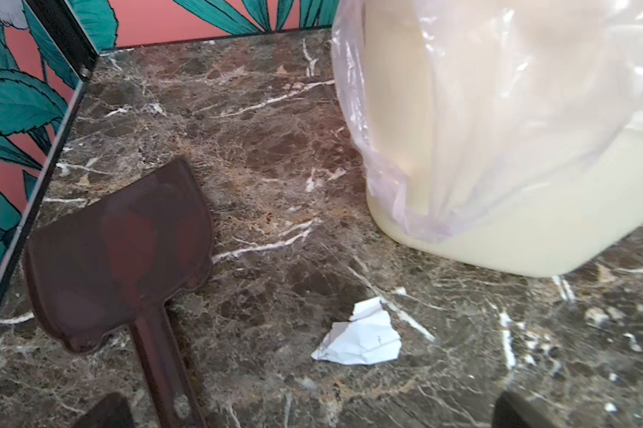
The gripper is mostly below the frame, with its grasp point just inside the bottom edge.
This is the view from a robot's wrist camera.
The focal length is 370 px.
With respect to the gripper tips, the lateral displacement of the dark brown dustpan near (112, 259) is 17.4 cm left.
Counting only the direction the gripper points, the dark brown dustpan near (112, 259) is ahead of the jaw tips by 21.8 cm.
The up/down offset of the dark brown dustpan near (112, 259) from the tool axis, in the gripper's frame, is 10.6 cm down.
